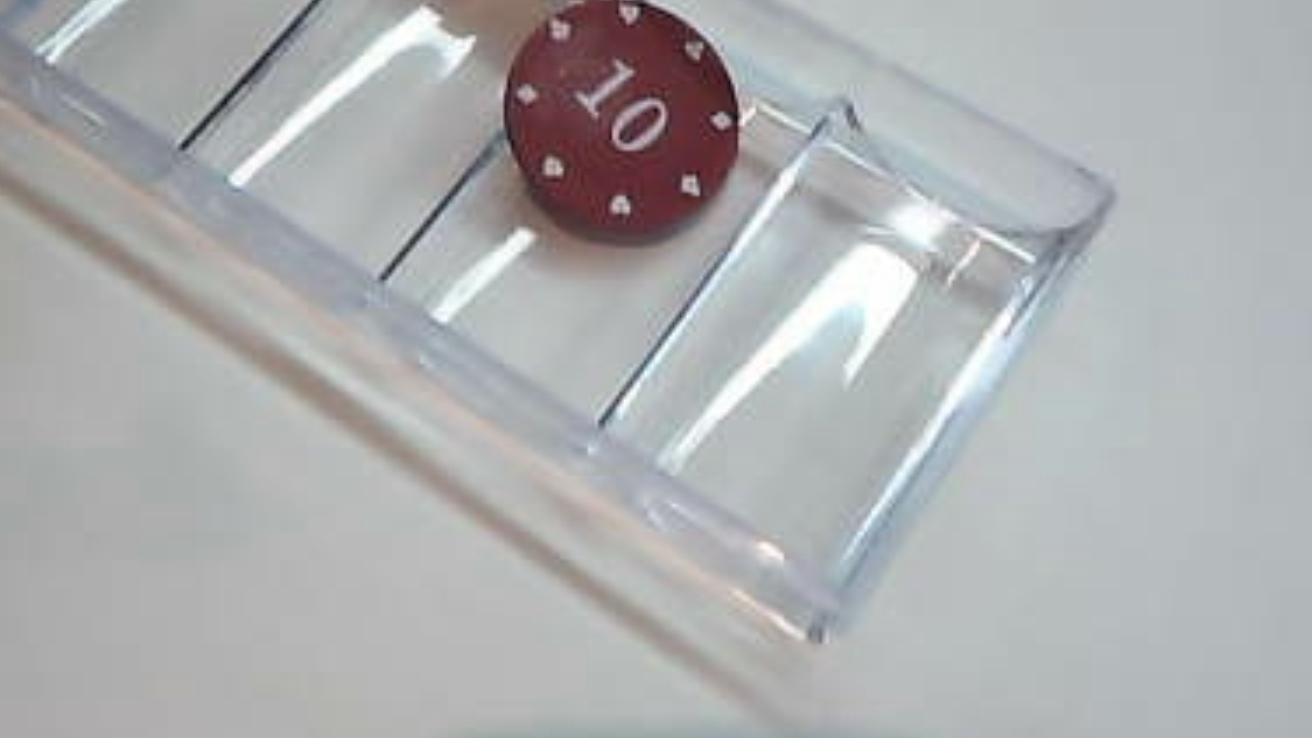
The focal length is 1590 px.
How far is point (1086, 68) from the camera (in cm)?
26.6
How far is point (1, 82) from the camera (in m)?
0.28
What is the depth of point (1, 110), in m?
0.27
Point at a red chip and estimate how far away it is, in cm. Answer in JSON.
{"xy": [621, 92], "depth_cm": 25.1}
